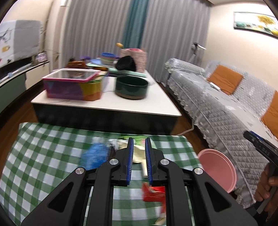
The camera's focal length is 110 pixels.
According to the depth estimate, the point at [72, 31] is 1.40 m from the camera.
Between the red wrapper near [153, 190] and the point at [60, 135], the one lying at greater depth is the point at [60, 135].
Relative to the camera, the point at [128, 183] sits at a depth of 0.07 m.
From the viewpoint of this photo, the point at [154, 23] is 1.58 m away.
